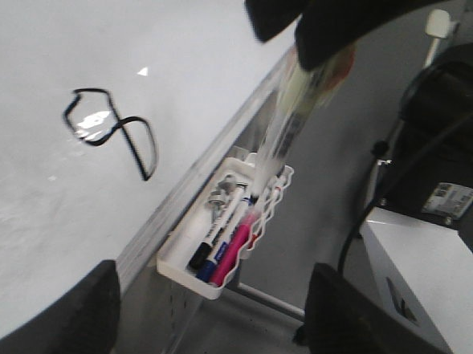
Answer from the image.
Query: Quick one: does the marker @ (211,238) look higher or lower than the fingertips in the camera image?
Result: higher
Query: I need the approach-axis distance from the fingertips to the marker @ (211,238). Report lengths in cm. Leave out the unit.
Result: 33.5
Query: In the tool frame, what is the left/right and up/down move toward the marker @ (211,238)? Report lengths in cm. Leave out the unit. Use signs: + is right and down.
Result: -0.1, 17.2
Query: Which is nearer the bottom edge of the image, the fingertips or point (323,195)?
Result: the fingertips
